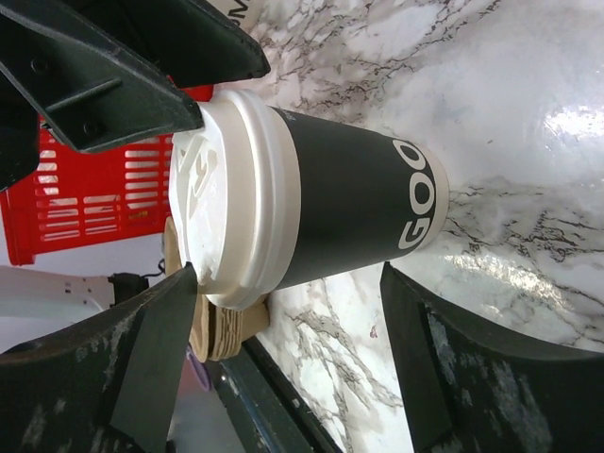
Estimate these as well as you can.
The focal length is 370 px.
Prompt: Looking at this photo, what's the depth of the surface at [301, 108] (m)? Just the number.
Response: 0.309

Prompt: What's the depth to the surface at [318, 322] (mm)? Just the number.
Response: 302

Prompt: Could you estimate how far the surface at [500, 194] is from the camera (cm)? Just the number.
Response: 16.5

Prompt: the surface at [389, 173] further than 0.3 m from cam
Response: No

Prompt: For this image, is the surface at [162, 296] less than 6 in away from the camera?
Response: Yes

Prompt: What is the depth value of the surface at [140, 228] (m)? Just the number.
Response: 0.551

